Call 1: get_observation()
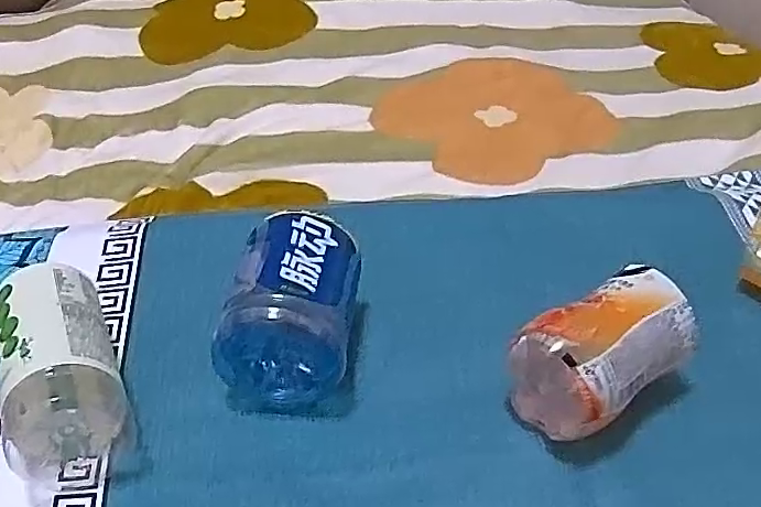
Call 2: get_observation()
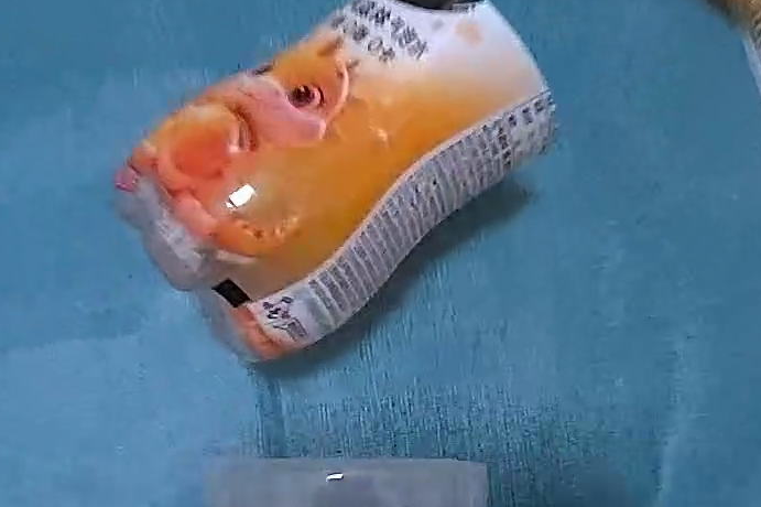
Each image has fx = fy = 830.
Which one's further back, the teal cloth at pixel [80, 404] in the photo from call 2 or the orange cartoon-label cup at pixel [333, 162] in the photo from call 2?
the teal cloth
